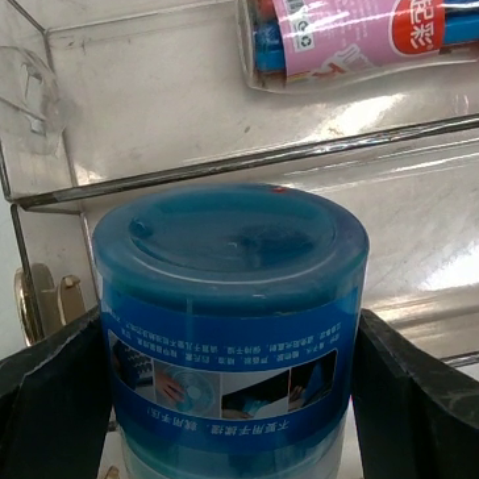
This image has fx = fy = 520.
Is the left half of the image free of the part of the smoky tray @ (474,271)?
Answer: yes
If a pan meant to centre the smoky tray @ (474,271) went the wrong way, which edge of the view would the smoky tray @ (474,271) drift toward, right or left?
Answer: right
